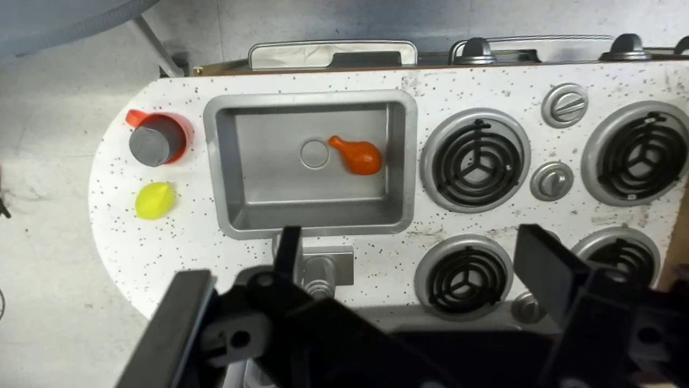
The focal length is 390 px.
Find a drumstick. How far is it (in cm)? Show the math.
Location: (360, 156)
Opposite edges: (351, 172), (357, 141)
Apparent size = √((357 − 351)² + (172 − 141)²) = 32 px
True size ≈ 4.1 cm
Distance = focal length × true size ÷ apparent size = 390 × 4.1 ÷ 32 = 50.0 cm
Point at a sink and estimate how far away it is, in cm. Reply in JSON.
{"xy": [278, 175], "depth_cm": 56.7}
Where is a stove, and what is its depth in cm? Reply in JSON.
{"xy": [476, 161], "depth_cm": 45.6}
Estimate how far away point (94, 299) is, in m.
1.197
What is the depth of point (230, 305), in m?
0.111
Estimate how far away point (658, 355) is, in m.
0.118
